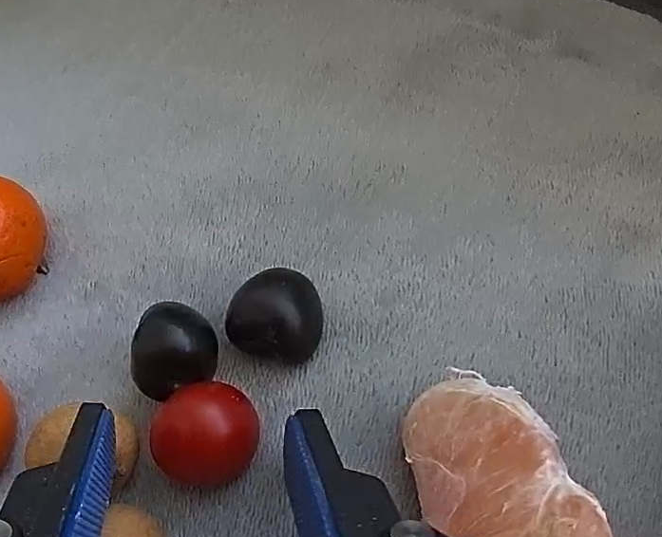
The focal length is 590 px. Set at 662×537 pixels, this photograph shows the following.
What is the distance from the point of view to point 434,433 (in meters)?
0.12

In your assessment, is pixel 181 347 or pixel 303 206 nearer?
pixel 181 347

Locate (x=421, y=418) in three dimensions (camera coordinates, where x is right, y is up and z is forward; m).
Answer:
(0.020, -0.031, 0.121)

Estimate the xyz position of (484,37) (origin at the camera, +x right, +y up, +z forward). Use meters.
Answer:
(0.055, 0.077, 0.184)

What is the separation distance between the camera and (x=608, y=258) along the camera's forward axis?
14.0 centimetres

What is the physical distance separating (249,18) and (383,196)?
0.10 m

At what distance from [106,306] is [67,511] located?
0.09 meters

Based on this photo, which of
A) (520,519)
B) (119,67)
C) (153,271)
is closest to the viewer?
(520,519)

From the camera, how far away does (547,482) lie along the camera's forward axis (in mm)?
102

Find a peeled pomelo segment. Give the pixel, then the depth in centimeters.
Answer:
[503,489], 10.4 centimeters

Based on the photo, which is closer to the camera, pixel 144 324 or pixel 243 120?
pixel 144 324

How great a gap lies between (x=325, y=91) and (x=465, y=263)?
0.07 meters

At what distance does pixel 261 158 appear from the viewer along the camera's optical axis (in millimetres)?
174

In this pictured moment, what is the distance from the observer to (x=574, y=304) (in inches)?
5.38

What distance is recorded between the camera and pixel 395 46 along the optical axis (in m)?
0.19

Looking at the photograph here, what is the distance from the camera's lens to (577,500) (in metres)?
0.10

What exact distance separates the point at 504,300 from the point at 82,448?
0.332 ft

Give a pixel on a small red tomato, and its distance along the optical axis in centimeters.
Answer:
[204,434], 11.9 centimeters

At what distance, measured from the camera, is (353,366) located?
0.14 metres
